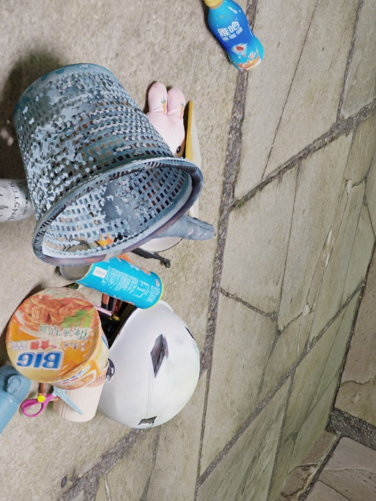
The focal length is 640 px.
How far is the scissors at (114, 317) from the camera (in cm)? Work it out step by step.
Edge pixels: (108, 296), (108, 346)
Real span across the view ≈ 9.7 cm
Span in the image = 346 - 296 = 50 px
Depth = focal length × real span / span in the image = 640 × 9.7 / 50 = 124.2 cm
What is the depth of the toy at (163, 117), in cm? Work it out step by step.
Edge pixels: (174, 87), (172, 152)
Real span across the view ≈ 11.2 cm
Span in the image = √((174 - 172)² + (152 - 87)²) = 65 px
Depth = focal length × real span / span in the image = 640 × 11.2 / 65 = 110.3 cm
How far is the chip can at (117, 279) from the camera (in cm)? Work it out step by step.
Edge pixels: (59, 267), (154, 304)
Real span across the view ≈ 17.6 cm
Span in the image = √((154 - 59)² + (304 - 267)²) = 102 px
Depth = focal length × real span / span in the image = 640 × 17.6 / 102 = 110.4 cm
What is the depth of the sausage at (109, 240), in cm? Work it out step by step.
Edge pixels: (96, 241), (133, 263)
Real span across the view ≈ 7.6 cm
Span in the image = √((133 - 96)² + (263 - 241)²) = 43 px
Depth = focal length × real span / span in the image = 640 × 7.6 / 43 = 113.1 cm
